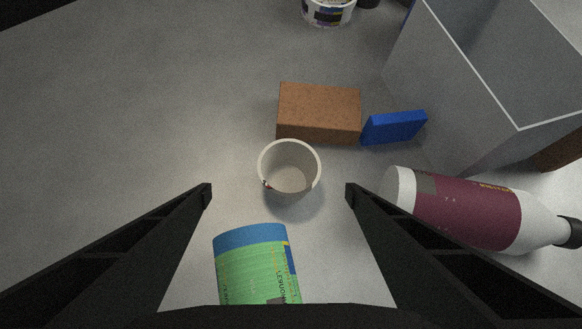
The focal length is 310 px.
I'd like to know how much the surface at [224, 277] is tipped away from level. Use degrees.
49
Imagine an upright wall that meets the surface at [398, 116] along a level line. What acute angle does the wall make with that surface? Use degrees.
90
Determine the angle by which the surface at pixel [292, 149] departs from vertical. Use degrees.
9
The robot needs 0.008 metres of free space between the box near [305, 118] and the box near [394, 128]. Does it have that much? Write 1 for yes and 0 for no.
0
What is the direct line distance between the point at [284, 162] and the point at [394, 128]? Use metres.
0.121
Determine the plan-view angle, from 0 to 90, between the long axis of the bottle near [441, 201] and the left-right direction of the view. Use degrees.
10
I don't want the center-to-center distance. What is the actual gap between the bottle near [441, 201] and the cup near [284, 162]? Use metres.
0.066
